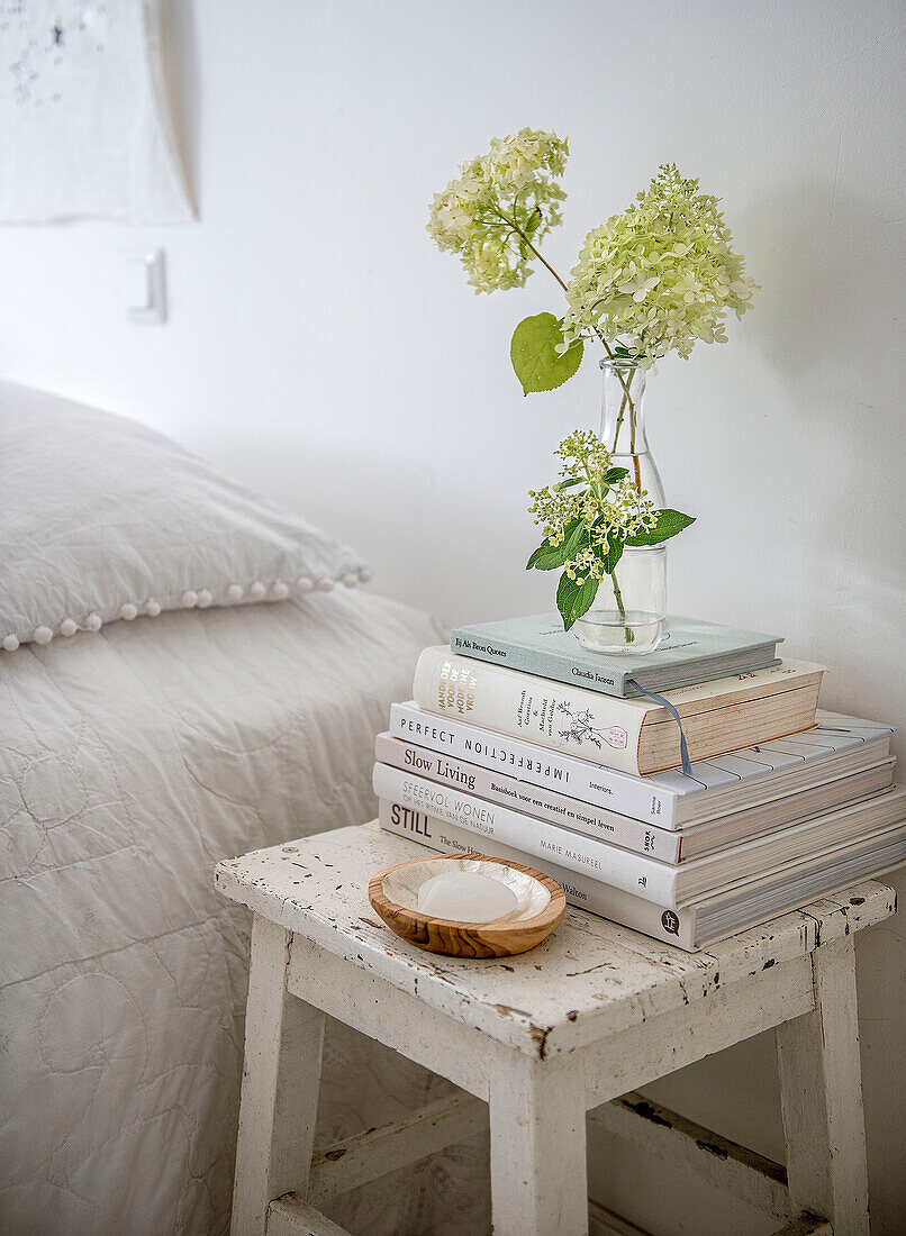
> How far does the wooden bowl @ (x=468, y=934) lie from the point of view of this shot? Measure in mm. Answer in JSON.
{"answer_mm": 938}
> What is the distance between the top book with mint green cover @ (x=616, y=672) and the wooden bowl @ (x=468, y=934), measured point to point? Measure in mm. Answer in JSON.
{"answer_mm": 184}
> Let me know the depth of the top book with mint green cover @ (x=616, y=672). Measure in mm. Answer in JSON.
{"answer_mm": 1010}
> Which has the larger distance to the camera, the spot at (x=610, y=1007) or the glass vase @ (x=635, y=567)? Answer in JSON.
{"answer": "glass vase @ (x=635, y=567)"}
